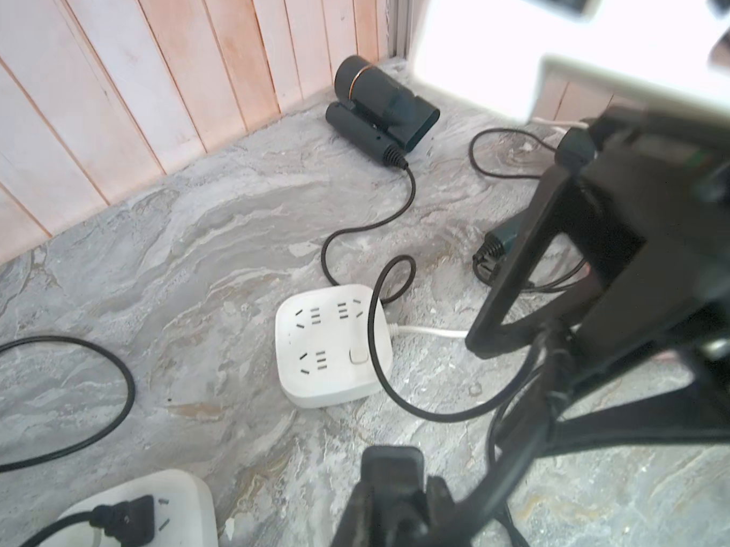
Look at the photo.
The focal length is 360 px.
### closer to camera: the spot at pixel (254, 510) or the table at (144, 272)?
spot at pixel (254, 510)

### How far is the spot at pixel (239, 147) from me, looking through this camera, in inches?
20.4

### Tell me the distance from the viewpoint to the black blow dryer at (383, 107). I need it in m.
0.484

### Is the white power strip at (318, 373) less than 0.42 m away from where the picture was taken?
Yes.

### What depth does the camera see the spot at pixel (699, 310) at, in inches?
2.9

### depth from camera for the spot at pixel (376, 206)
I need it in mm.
443

